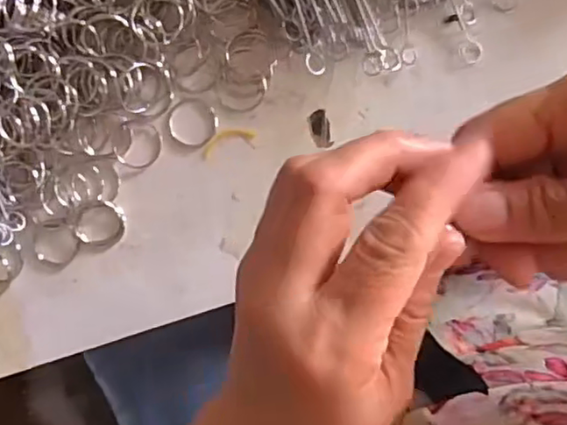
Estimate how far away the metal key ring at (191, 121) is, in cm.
30.2
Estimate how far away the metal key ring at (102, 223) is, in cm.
30.6
